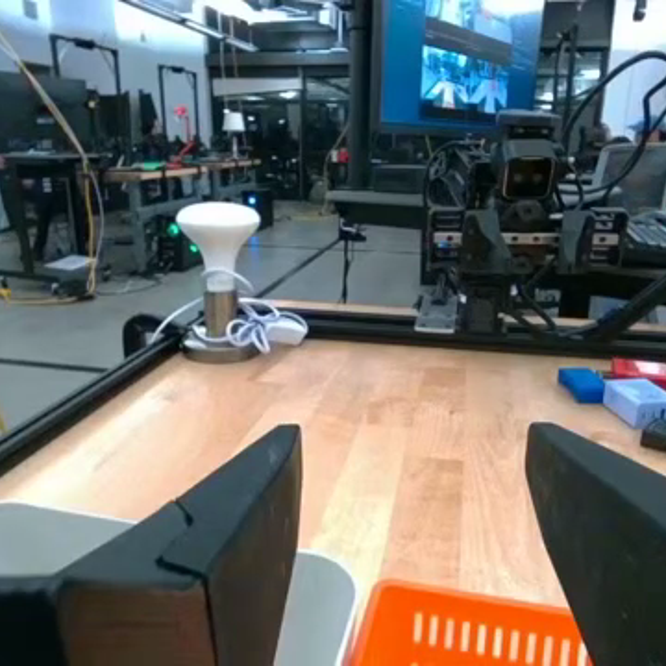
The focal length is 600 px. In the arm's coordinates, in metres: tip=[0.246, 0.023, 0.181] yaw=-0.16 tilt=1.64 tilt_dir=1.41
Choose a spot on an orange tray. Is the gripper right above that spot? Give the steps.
Orange tray: at (431, 626)
Going straight down, the gripper lands: below the image
Gap right in the image ≈ 0.024 m
Gap up in the image ≈ 0.113 m
Image right, in the arm's axes = (cos(yaw), sin(yaw)) = (cos(-0.16), sin(-0.16)) = (0.987, -0.159)
Image up, in the arm's axes = (-sin(yaw), cos(yaw)) = (0.159, 0.987)
Move = gap right · image right + gap up · image up = 0.024 · (0.987, -0.159) + 0.113 · (0.159, 0.987) = (0.042, 0.108) m
New position = tip + move = (0.246, 0.023) + (0.042, 0.108) = (0.288, 0.131) m
Length of the move = √(0.042² + 0.108²) = 0.116 m
Lined up (within 0.02 m)? 0.116 ≥ 0.02, so no
